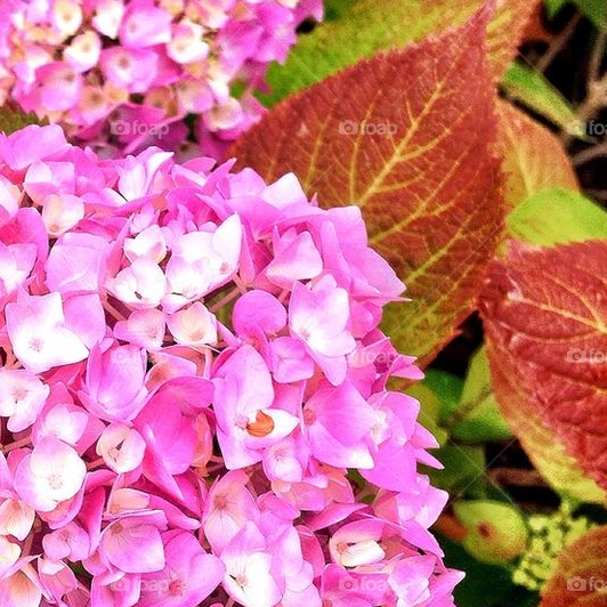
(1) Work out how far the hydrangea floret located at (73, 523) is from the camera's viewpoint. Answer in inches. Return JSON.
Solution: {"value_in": 14.8}
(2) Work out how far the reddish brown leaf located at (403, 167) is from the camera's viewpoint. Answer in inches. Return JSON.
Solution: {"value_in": 18.2}
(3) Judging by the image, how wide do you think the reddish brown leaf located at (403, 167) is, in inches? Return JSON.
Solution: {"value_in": 2.9}
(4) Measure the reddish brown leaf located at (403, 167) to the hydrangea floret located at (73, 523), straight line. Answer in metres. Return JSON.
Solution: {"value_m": 0.145}
